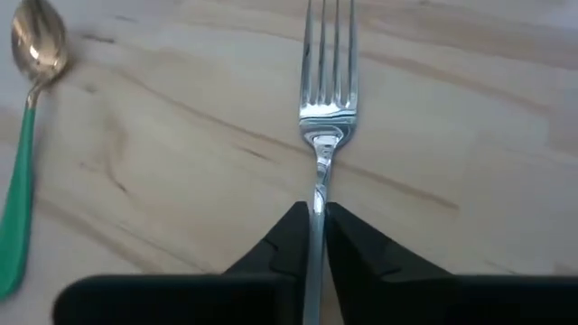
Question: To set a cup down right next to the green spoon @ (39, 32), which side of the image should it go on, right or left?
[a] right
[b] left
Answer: b

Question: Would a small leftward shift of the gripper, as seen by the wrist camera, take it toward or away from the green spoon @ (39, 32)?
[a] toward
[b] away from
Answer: a

